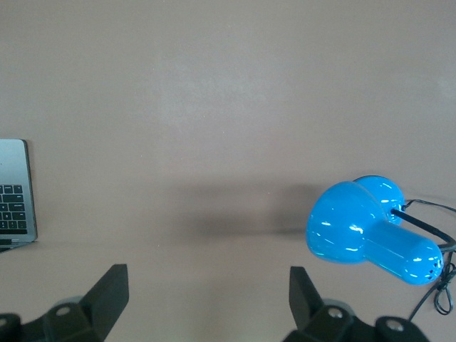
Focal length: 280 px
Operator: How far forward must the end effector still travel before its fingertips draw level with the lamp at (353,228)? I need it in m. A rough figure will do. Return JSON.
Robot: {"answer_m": 0.17}
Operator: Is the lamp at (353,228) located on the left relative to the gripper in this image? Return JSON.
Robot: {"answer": false}
